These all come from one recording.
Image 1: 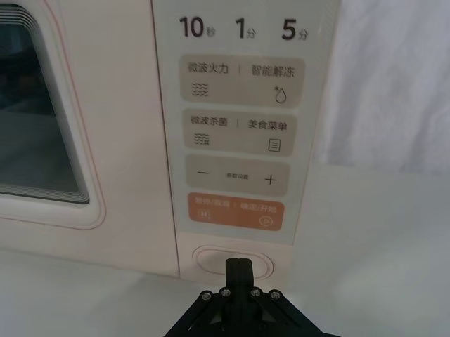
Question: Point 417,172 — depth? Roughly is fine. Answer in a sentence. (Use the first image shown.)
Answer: Looking through the camera, point 417,172 is about 453 mm away.

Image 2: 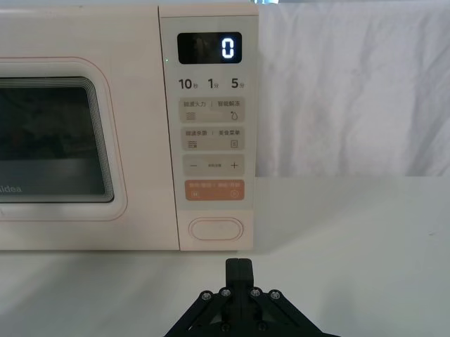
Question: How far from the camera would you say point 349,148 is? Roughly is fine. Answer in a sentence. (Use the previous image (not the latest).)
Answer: In camera coordinates, point 349,148 has a depth of 458 mm.

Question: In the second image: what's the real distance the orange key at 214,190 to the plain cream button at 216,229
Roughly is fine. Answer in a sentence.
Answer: The plain cream button at 216,229 lies at a distance from the orange key at 214,190 of about 45 mm.

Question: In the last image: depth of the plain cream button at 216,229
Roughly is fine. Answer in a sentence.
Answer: From the look of it, the plain cream button at 216,229 is 290 mm from the camera.

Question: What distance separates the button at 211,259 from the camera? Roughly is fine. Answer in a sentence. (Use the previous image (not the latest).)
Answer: Relative to the camera, the button at 211,259 sits at a depth of 196 mm.

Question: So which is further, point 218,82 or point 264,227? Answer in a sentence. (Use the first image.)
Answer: Comparing point 218,82 with point 264,227, the object at greater depth is point 264,227.

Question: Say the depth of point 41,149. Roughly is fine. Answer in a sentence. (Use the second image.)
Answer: Along the camera's viewing axis, point 41,149 is 264 mm out.

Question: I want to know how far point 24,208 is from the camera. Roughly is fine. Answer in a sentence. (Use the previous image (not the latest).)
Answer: Point 24,208 appears at a camera distance of 207 mm.

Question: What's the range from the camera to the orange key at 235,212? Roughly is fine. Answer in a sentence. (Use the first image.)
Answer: The distance from the camera to the orange key at 235,212 is 169 mm.

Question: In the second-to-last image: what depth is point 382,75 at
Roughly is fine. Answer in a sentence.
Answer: In camera coordinates, point 382,75 has a depth of 392 mm.

